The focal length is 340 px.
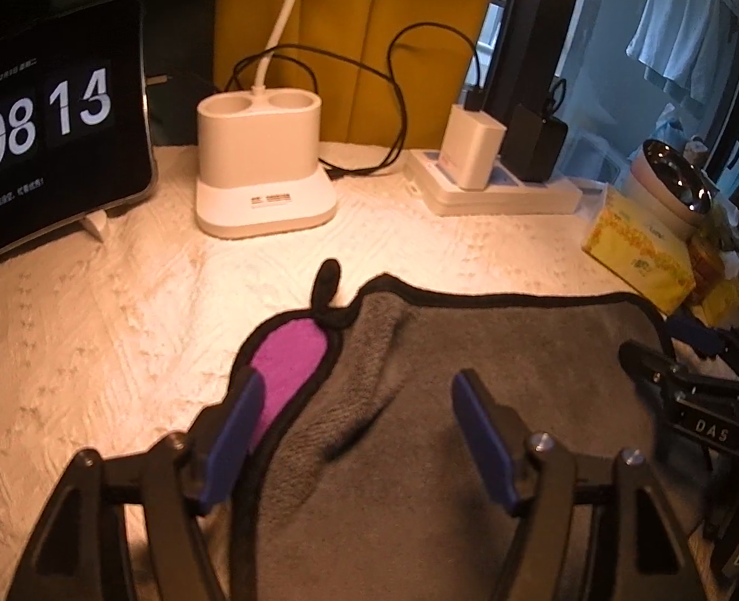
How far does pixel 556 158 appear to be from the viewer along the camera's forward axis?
10.36 inches

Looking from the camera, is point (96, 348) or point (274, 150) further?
point (274, 150)

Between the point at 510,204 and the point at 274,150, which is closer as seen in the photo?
the point at 274,150

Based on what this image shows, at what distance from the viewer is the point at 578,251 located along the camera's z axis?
268mm

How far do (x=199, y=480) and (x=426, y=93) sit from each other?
0.318 meters

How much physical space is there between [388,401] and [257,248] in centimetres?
12.6

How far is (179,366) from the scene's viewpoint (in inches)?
5.61

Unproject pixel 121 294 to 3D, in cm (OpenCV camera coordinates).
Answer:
(-14.6, -0.2, 15.9)

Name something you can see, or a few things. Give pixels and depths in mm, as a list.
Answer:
- grey towel [412,420]: 141 mm
- white tablecloth [84,347]: 132 mm

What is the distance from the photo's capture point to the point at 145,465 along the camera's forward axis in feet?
0.200

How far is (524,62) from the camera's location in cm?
32.5

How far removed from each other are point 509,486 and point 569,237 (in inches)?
11.33

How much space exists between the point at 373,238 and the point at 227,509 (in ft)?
0.609

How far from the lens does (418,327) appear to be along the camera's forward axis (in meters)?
0.169

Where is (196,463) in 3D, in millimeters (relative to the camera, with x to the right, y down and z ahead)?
(-42, 41, 68)

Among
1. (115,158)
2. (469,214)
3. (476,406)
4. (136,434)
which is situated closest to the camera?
(476,406)

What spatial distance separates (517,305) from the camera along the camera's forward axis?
7.84 inches

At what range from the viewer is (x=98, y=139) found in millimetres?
163
